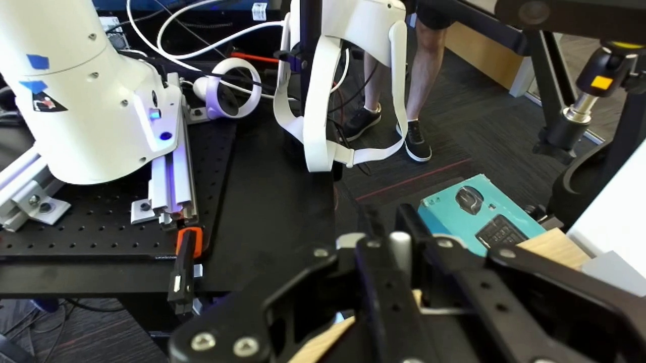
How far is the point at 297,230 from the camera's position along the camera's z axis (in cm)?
48.1

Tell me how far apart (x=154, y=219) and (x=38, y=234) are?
13.9 centimetres

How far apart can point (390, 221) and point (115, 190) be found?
1113 millimetres

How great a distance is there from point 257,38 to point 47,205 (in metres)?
0.448

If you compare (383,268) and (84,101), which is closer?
(383,268)

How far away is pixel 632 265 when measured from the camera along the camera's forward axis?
442mm

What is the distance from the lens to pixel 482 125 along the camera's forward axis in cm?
186.7

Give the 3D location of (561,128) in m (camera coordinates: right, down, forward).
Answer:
(0.202, -0.046, 0.313)

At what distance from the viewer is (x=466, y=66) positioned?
7.411 feet

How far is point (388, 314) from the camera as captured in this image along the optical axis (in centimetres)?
8.5

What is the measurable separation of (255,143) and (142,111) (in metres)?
0.184

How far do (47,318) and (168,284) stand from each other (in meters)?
1.147

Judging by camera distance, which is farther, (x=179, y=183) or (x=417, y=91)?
(x=417, y=91)

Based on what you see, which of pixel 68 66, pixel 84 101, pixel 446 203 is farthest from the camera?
pixel 446 203

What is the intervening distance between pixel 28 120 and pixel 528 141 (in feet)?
6.263

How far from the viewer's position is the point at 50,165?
45.0cm

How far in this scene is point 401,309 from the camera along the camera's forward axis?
0.087 m

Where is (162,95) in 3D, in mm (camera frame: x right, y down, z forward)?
(-239, -131, 552)

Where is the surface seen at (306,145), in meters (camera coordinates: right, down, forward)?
(-0.021, -0.048, 0.479)

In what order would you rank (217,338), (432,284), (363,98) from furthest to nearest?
(363,98)
(432,284)
(217,338)

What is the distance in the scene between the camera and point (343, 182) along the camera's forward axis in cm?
159.5

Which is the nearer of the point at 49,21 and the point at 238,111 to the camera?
the point at 49,21

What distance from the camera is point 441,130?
184.3 cm
